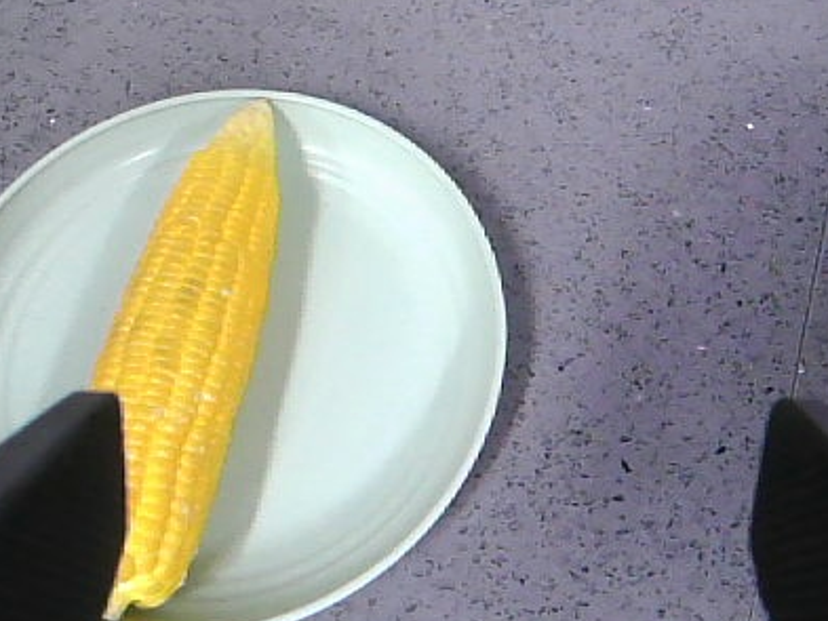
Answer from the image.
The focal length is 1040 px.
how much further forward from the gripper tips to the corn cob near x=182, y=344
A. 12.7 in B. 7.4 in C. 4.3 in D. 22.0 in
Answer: B.
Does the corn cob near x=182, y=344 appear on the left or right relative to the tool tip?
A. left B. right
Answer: A.
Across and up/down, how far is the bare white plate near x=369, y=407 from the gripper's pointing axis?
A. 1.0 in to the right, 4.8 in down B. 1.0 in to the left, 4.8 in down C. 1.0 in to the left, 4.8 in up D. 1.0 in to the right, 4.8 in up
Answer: B.
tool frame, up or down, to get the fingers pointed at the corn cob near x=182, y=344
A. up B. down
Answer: B.
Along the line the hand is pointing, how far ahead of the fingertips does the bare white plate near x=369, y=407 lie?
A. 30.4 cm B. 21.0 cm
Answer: B.
